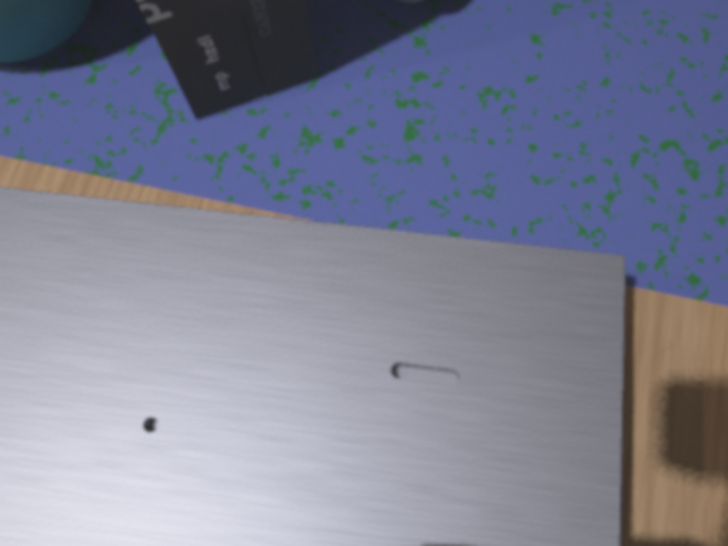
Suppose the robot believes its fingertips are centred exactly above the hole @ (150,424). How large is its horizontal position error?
0.074 m
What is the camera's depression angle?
68°
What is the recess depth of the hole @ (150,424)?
0.005 m
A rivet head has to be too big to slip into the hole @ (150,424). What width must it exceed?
0.004 m
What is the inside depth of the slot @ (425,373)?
0.005 m
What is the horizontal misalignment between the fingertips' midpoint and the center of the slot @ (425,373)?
0.059 m
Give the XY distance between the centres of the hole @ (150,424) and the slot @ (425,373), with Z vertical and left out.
0.077 m
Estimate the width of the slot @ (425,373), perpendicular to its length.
0.005 m
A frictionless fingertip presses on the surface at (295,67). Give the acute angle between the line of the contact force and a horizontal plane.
0°
